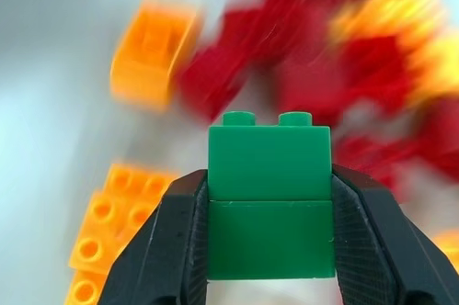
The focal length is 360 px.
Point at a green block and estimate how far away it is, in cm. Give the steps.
Position in the image: (258, 163)
Edges: (209, 156), (330, 156)
Size in pixels = 330 − 209 = 121 px
Physical size ≈ 3.1 cm
Depth = focal length × physical size ÷ size in pixels = 360 × 3.1 ÷ 121 = 9.2 cm
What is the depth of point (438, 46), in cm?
18.4
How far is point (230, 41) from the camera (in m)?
0.17
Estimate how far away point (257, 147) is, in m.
0.09
